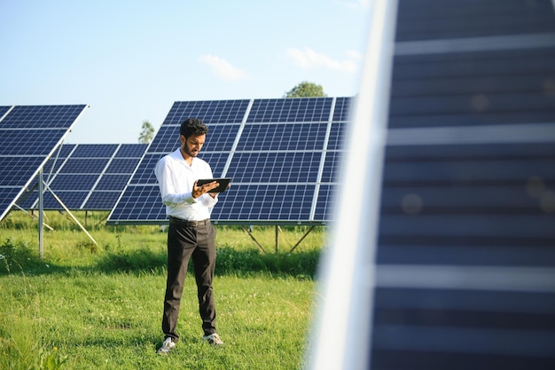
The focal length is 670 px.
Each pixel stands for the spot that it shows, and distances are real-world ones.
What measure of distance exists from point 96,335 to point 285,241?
326 inches

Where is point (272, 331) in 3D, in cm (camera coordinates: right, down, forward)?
(-6, 172, 787)

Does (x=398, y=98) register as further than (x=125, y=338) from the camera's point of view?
No

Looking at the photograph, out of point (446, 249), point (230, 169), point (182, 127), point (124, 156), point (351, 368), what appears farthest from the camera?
point (124, 156)

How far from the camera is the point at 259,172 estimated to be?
14094 mm

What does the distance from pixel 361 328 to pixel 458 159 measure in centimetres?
80

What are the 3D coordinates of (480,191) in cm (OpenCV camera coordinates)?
(58, 2, 190)

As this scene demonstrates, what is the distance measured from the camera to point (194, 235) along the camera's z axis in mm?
6809

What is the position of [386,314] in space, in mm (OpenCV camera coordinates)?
(245, 290, 1494)

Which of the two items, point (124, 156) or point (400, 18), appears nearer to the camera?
point (400, 18)

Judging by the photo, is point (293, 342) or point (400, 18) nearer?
point (400, 18)

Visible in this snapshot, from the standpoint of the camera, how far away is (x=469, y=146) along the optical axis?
6.78ft

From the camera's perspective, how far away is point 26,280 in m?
11.2

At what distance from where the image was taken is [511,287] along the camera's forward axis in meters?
1.56

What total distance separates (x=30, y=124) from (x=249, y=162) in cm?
643

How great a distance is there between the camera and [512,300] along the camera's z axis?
5.03 ft

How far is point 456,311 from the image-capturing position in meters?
1.49

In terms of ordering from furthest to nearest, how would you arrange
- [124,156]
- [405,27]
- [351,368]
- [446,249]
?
[124,156], [405,27], [446,249], [351,368]

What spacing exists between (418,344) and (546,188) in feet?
2.24

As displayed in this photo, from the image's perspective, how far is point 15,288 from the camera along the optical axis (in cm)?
1055

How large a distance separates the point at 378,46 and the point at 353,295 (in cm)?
143

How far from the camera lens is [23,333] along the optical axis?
6.12 m

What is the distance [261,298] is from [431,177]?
819cm
